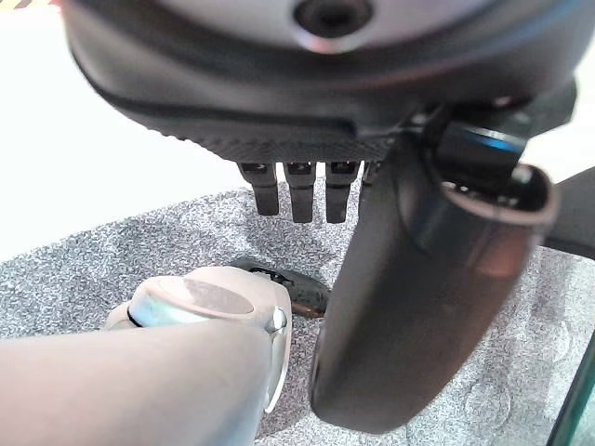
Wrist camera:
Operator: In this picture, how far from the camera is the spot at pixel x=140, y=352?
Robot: 10.9 cm
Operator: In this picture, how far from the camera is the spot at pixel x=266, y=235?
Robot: 48.5 cm
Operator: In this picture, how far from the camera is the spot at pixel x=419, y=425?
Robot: 49.8 cm
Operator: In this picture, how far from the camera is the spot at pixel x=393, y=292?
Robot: 6.0 cm
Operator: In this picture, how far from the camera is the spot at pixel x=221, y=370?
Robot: 13.3 cm
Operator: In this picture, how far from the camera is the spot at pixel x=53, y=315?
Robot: 42.4 cm
